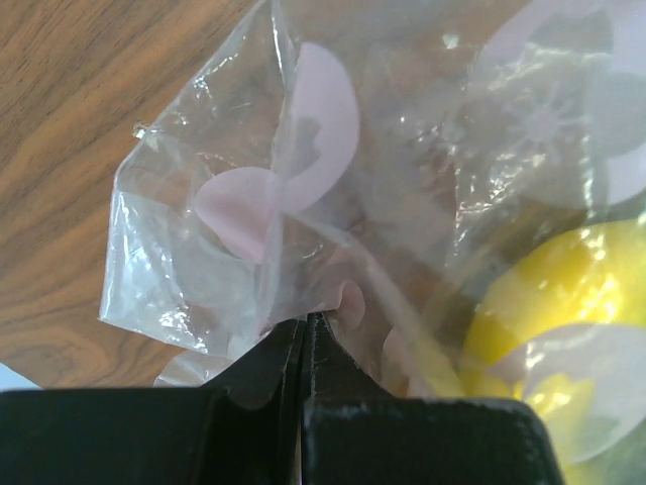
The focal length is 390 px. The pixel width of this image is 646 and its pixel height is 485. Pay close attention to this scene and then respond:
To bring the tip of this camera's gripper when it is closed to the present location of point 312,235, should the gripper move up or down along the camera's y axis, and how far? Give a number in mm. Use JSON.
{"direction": "up", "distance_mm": 28}

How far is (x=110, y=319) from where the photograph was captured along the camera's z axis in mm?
176

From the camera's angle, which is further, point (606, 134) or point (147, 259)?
point (147, 259)

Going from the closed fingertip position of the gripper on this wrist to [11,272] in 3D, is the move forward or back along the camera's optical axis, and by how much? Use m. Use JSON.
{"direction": "forward", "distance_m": 0.030}

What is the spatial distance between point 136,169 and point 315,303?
73 mm

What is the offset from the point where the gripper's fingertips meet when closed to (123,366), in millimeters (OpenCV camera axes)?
(-105, 42, 67)

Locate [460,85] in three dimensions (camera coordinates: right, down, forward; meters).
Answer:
(0.032, -0.039, 0.094)

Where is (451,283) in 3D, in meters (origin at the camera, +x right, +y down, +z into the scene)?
(0.039, 0.012, 0.126)

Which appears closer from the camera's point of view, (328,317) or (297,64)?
(297,64)

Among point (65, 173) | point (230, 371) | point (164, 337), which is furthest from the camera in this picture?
point (164, 337)

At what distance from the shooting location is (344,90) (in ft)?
0.330

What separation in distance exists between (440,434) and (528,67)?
0.291ft

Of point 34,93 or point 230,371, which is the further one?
point 34,93

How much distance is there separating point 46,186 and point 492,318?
159 mm

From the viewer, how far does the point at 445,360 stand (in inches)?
5.36

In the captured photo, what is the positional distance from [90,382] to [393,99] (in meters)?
0.244

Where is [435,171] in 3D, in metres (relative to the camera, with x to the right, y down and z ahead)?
(0.029, -0.021, 0.109)

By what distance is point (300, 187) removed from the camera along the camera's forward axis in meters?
0.119

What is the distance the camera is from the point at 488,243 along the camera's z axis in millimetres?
116

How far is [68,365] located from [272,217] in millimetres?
188

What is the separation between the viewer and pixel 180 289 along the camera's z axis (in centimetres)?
15.6

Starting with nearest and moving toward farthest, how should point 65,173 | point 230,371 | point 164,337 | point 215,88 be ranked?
point 230,371, point 215,88, point 65,173, point 164,337

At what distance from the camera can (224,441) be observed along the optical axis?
0.039 meters

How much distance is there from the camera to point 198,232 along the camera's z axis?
0.138m

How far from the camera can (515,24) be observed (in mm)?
84

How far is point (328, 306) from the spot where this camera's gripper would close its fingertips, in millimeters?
17
